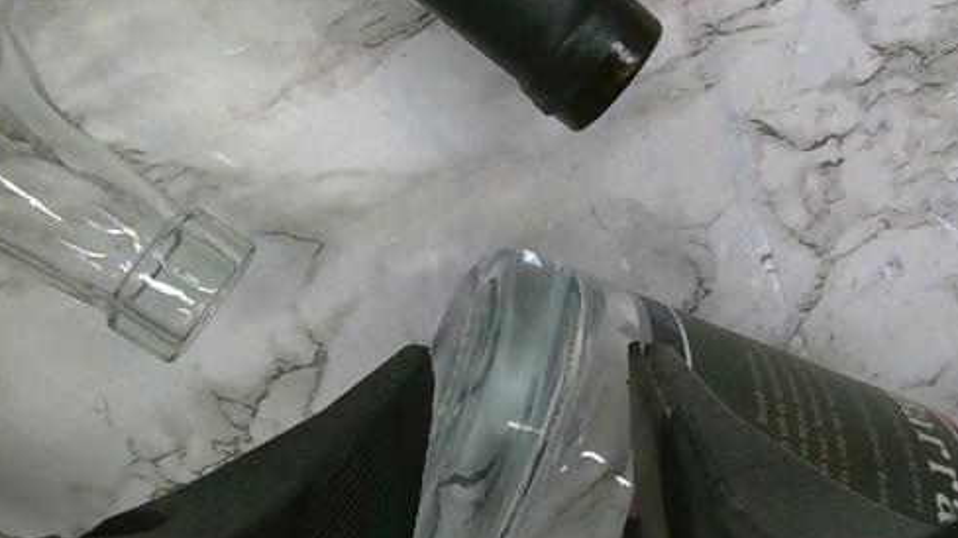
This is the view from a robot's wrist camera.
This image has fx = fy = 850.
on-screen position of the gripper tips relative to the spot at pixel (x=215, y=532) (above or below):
above
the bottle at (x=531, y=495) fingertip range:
27 millimetres
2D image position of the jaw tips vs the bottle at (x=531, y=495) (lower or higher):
higher
